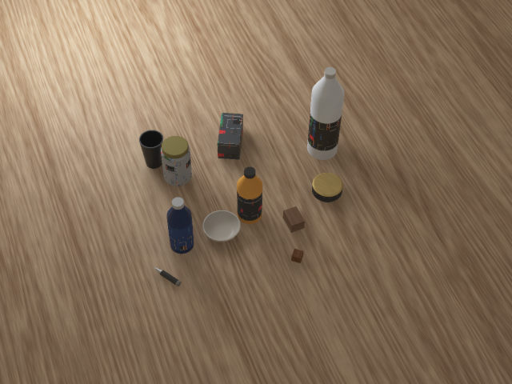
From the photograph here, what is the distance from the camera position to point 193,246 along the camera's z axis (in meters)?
2.308

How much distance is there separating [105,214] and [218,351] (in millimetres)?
525

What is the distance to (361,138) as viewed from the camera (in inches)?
100.52

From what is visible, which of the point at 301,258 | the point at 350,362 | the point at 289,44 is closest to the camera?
the point at 350,362

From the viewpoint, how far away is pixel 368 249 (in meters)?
2.310

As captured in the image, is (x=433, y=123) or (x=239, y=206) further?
(x=433, y=123)

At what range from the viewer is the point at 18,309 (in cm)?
218.7

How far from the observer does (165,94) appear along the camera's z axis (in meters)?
2.655

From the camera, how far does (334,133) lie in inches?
95.34

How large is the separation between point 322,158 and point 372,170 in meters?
0.146

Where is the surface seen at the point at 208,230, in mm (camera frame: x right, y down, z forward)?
(-128, 102, 2333)

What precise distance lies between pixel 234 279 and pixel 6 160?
77.2 cm

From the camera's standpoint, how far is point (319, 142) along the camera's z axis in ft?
8.011

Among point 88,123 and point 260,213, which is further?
point 88,123

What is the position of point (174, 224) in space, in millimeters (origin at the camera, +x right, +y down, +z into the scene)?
(-208, 82, 2194)

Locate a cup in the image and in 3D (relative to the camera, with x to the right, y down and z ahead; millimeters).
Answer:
(151, 148), at (-288, -120, 2389)

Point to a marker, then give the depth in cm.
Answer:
[169,277], 223.3 cm

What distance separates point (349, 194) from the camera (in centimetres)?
242.2

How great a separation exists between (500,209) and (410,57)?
0.632m
